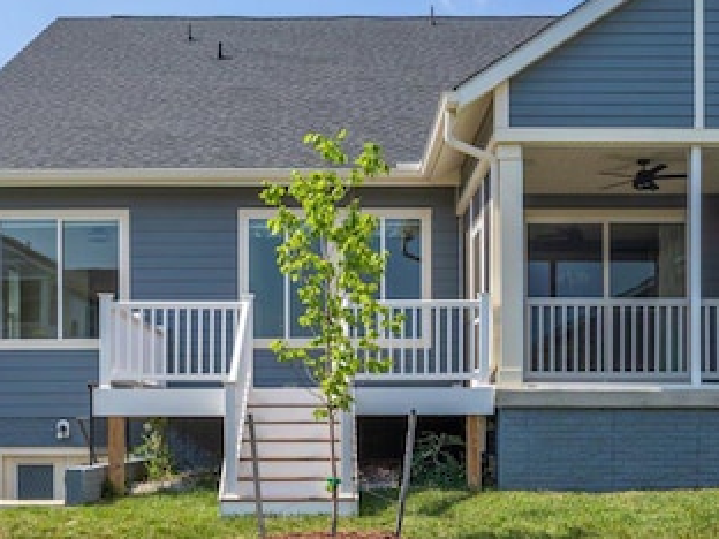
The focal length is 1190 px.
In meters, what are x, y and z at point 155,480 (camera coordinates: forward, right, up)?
(12.59, -2.13, -2.20)

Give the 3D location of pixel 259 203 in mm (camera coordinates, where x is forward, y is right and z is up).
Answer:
(14891, -1252, 823)

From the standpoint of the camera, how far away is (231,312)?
15.2 m

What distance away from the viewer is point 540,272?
51.6 feet

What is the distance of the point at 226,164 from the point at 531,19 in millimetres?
6709

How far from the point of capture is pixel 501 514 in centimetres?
1006

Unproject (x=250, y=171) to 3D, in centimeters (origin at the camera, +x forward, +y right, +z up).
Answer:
(1459, -134, 120)

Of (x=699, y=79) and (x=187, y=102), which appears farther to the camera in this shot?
(x=187, y=102)

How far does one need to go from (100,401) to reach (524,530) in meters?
4.63

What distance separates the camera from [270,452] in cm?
1130

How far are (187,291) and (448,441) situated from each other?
13.3ft

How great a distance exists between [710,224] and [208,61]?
25.0 ft

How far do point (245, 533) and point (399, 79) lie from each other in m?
9.35

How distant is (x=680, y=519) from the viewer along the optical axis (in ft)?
32.0

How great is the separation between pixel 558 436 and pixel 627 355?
3518mm

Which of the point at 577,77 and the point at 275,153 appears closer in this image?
the point at 577,77

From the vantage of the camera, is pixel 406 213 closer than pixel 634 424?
No

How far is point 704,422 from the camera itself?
37.8 ft

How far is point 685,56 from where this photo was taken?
11.5m

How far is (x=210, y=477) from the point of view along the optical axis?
41.2 ft

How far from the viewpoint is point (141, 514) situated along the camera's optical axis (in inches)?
402
